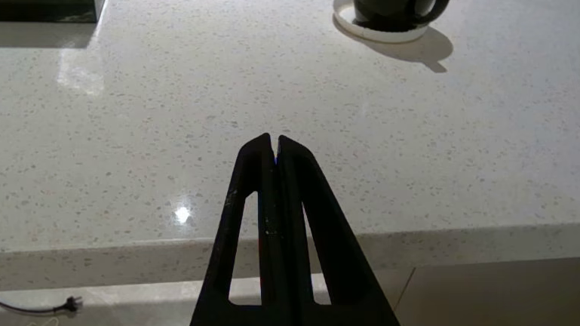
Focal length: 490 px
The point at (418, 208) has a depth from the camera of 13.0in.
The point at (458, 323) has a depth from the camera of 33.8in.
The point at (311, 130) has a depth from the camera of 14.9in.
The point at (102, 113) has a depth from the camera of 14.2in.
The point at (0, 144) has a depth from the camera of 12.6in.
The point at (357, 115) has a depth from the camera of 15.8in.
